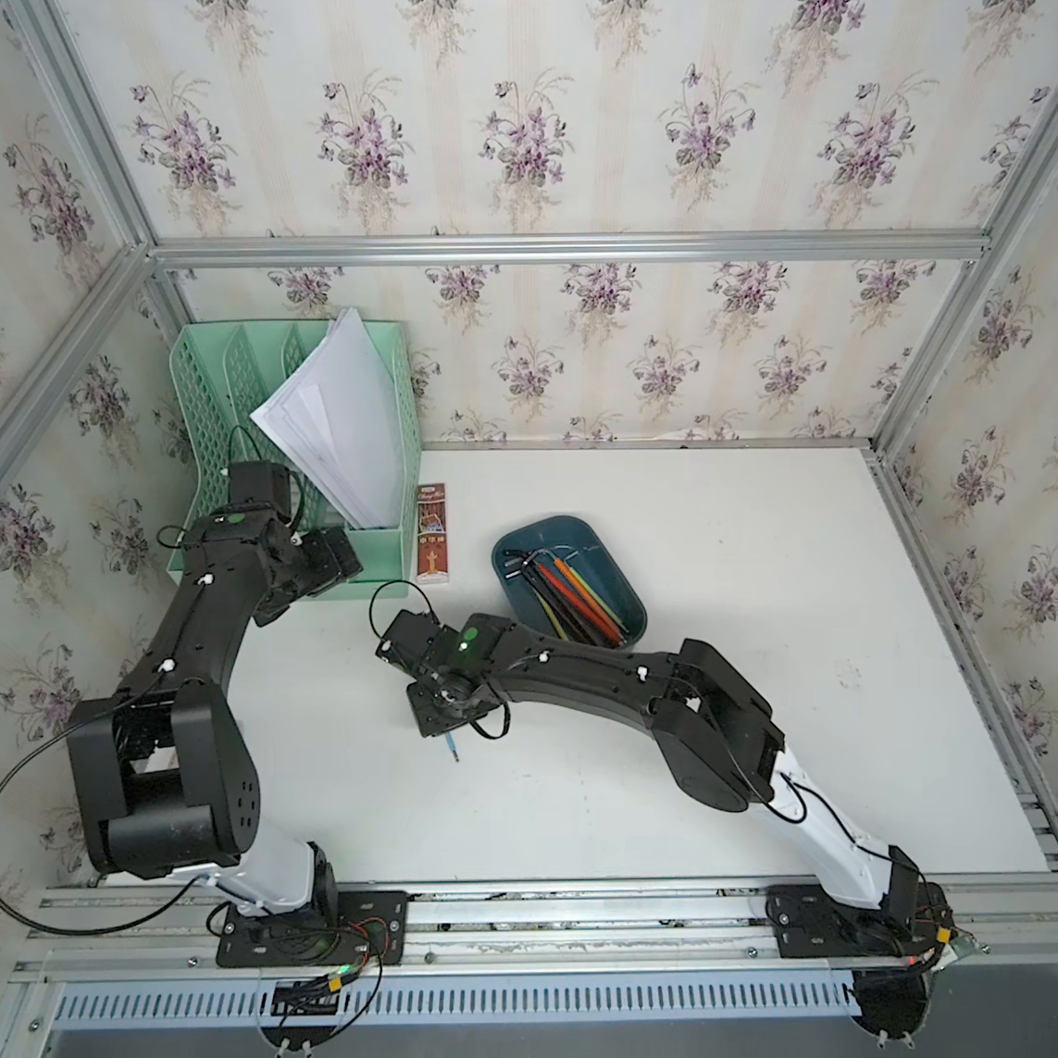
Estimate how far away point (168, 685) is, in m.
0.459
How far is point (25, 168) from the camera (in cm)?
75.7
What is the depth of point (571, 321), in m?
1.096
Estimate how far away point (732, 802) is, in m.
0.553
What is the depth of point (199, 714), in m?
0.437
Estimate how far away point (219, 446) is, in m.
1.130
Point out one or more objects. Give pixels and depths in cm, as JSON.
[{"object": "aluminium front rail frame", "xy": [479, 935], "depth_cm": 75.5}]
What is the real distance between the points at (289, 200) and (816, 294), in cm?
80.2
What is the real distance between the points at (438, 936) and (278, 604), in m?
0.413
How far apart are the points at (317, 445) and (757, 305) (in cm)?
71.1
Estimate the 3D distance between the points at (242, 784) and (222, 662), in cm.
9.2
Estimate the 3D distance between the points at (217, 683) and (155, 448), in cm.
66.5
